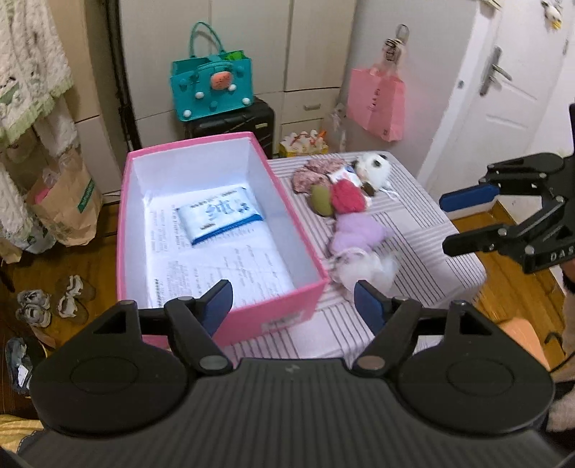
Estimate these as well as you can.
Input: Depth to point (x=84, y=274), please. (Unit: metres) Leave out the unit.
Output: 0.976
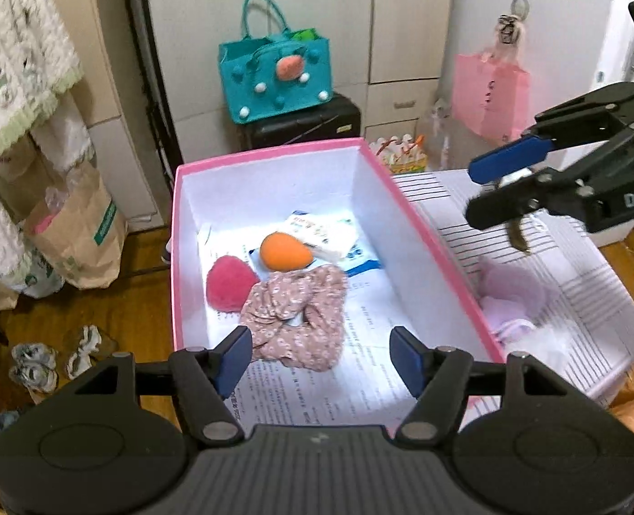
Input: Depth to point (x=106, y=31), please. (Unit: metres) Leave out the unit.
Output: 0.726
